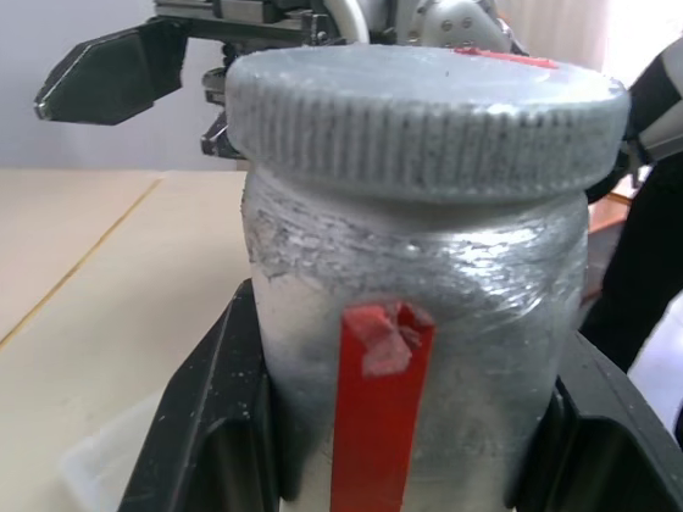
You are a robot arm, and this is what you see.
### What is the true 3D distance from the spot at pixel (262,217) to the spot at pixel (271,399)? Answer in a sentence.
Taking depth into account, the spot at pixel (262,217) and the spot at pixel (271,399) are 1.0 inches apart.

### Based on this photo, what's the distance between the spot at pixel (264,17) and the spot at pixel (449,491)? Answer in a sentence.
From the spot at pixel (264,17) to the spot at pixel (449,491) it is 6.3 inches.

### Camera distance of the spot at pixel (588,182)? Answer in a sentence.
By my estimate, the spot at pixel (588,182) is 2.2 inches from the camera.

